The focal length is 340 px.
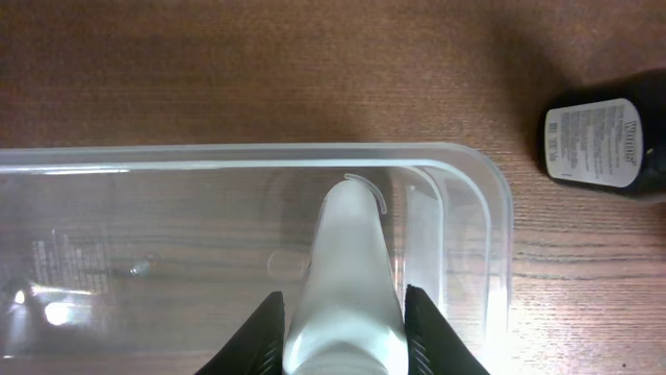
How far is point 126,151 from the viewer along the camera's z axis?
0.615 ft

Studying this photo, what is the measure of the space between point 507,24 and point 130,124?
0.21 meters

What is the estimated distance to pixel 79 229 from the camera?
0.634 ft

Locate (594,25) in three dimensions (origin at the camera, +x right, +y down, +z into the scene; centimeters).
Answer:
(14.2, -8.6, 18.0)

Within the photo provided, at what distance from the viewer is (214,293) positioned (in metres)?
0.20

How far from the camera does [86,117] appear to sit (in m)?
0.18

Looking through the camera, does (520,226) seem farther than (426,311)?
Yes

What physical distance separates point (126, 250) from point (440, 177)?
184mm

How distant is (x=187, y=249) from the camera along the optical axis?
0.20 meters

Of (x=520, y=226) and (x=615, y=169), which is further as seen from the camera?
(x=520, y=226)

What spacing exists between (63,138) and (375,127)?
0.568 feet

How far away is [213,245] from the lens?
194 millimetres

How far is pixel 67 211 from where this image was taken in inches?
7.56

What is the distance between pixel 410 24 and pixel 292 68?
6.7cm

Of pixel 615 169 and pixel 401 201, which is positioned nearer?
pixel 615 169

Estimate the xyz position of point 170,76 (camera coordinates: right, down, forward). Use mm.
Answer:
(-87, -60, 183)

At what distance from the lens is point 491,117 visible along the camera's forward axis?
18.5 cm

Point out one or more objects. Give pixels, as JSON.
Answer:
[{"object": "white bottle", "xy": [349, 261]}]
